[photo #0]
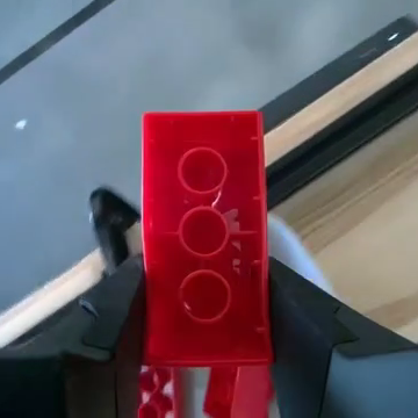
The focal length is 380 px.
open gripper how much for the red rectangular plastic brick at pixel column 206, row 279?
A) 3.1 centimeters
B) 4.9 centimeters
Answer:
A
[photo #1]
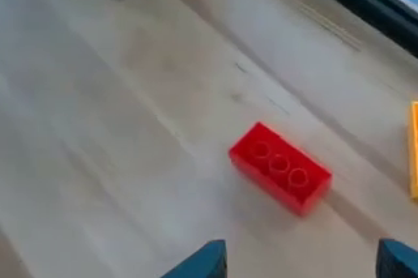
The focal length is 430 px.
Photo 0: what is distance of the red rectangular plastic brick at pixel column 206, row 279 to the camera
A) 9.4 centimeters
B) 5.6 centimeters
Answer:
A
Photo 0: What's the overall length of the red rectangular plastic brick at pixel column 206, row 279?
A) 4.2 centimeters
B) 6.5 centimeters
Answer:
B
